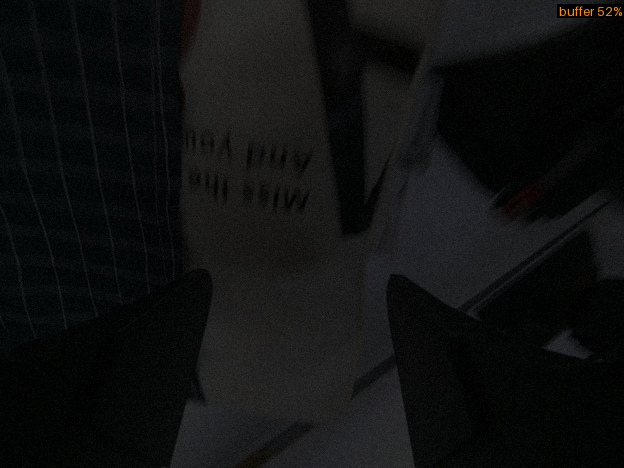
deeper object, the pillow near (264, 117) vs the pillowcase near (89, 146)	pillowcase
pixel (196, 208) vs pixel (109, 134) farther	pixel (109, 134)
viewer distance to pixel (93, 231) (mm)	249
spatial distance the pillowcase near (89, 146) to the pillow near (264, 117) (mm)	139
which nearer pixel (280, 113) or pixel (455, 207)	pixel (280, 113)
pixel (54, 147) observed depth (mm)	223
